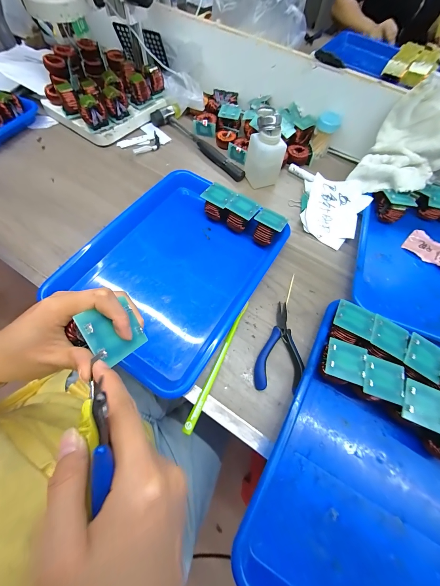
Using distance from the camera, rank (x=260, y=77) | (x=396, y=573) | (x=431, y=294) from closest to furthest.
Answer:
(x=396, y=573) < (x=431, y=294) < (x=260, y=77)

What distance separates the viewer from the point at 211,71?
1.784 feet

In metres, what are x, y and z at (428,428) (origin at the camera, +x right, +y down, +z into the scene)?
(0.230, 0.149, 0.252)

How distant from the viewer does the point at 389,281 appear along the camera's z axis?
1.256ft

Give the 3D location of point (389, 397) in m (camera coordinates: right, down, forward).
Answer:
(0.194, 0.120, 0.262)

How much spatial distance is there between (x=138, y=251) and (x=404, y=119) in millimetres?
525

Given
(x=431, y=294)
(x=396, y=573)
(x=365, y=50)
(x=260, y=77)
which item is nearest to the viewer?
(x=396, y=573)

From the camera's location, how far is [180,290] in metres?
0.352

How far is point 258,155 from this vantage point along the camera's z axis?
413 millimetres

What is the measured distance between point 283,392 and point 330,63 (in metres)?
0.593

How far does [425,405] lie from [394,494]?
10.7 centimetres

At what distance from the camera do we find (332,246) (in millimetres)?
412

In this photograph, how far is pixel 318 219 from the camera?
0.433 m

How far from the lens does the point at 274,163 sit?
434 mm

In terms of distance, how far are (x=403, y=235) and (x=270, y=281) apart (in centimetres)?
28.6

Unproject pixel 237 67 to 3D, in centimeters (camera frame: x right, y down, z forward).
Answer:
(4.0, -50.7, 51.3)

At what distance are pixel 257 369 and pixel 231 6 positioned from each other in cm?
76.7

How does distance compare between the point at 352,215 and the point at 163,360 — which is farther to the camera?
the point at 352,215

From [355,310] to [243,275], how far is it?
162 mm

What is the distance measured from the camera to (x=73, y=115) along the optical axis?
1.585 feet

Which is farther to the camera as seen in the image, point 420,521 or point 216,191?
point 216,191

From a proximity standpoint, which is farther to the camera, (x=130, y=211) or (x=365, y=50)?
(x=365, y=50)

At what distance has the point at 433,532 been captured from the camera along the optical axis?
248mm
